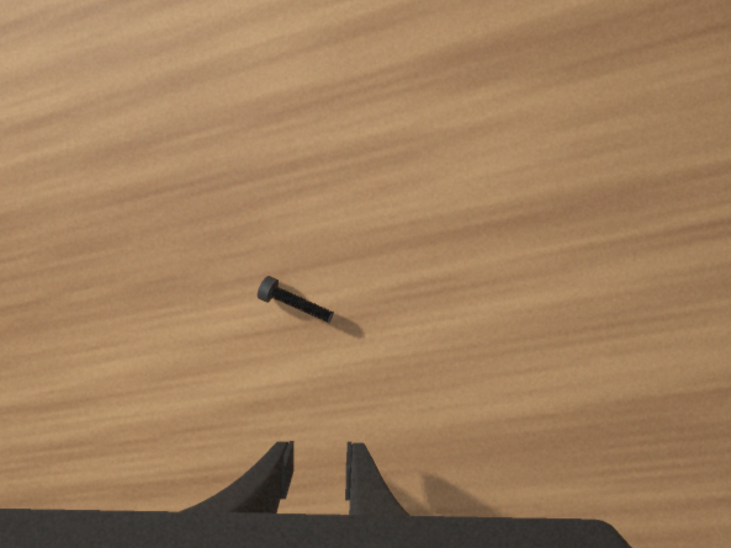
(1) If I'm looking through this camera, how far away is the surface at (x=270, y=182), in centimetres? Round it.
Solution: roughly 14 centimetres
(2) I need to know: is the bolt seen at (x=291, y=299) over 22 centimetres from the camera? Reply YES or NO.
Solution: NO
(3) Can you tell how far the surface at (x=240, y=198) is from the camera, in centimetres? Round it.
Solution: roughly 14 centimetres
